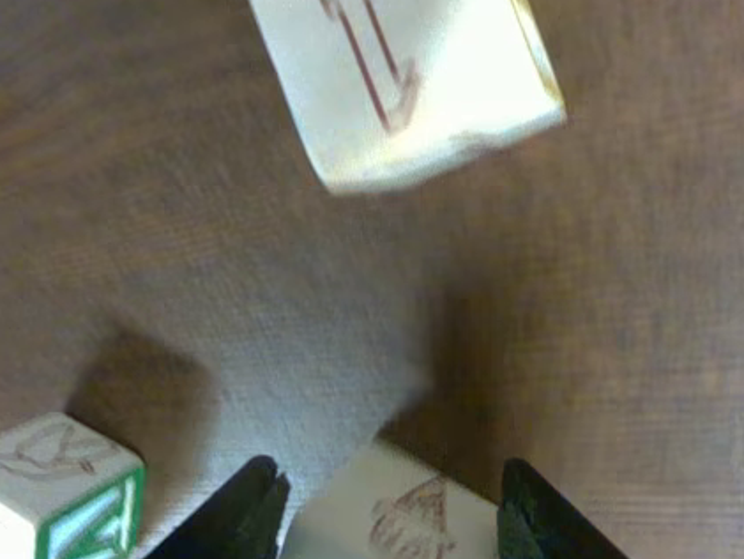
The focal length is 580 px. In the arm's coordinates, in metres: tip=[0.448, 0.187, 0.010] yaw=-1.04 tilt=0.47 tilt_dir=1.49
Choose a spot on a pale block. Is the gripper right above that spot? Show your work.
Pale block: at (403, 45)
Going straight down, the gripper lands at: (412, 452)
Gap right in the picture ~ 0.008 m
Gap up in the picture ~ 0.066 m
Picture right, in the arm's axes = (cos(yaw), sin(yaw)) = (cos(-1.04), sin(-1.04)) = (0.506, -0.862)
Picture up, in the arm's axes = (-sin(yaw), cos(yaw)) = (0.862, 0.506)
Move = gap right * picture right + gap up * picture up = 0.008 * (0.506, -0.862) + 0.066 * (0.862, 0.506) = (0.061, 0.027) m
Target = tip + move = (0.448, 0.187) + (0.061, 0.027) = (0.509, 0.214) m
Distance to move = sqrt(0.061**2 + 0.027**2) = 0.067 m
Lined up (within 0.02 m)? 0.067 >= 0.02, so no
